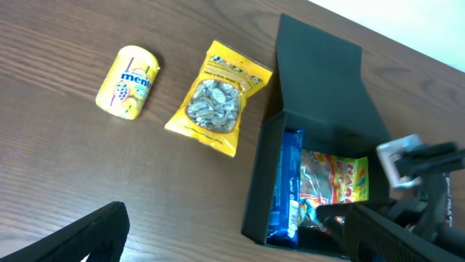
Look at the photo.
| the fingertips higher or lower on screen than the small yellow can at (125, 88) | lower |
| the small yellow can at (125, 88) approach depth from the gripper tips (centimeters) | 22 |
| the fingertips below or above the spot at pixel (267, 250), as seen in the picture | above |
